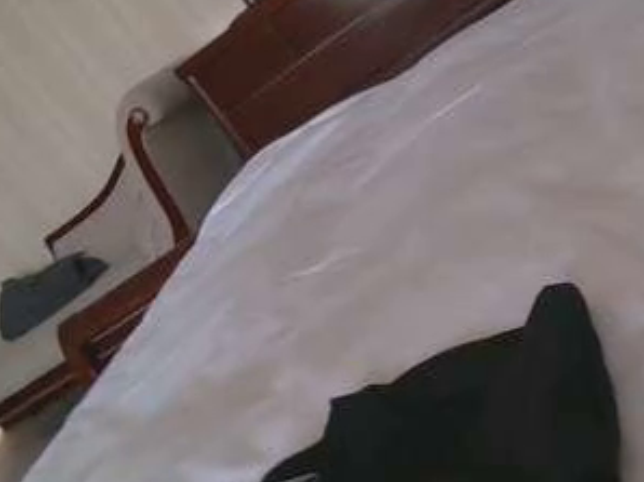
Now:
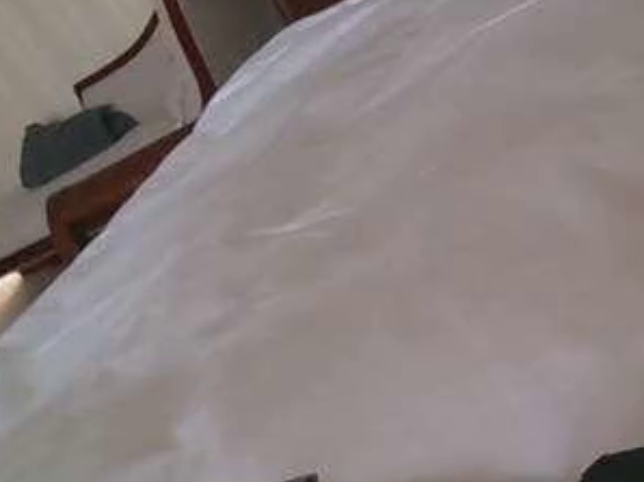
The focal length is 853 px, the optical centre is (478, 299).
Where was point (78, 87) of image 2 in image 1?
[49, 240]
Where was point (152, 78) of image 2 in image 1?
[122, 221]
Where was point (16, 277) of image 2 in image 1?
out of view
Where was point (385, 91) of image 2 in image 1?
[368, 172]
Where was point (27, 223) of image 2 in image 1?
[15, 370]
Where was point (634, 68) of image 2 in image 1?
[549, 120]
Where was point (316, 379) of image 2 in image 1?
[369, 331]
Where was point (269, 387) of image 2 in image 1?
[336, 346]
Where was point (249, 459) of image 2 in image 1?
[336, 379]
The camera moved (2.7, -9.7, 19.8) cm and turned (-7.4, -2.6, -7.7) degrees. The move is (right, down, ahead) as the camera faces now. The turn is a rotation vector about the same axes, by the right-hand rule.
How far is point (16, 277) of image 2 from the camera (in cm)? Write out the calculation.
Match in image 1: out of view, so can't triangulate
Depth: about 396.4 cm
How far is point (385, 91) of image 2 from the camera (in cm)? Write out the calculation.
Match in image 1: (368, 172)
Lens distortion: small
Corrected for the turn = (368, 172) rotated by (7.4, 2.6, 7.7) degrees = (430, 46)
Shift in x = 430 - 385 = 45 px
Pixels from centre = 430 - 478 = -48 px
Depth = (focal length * move right - pixels from centre * move ahead) / shift = (853 * 2.7 - (-48) * 19.8) / 45 = (2303.1 - (-950.4)) / 45 = 3253.5 / 45 = 72.3 cm
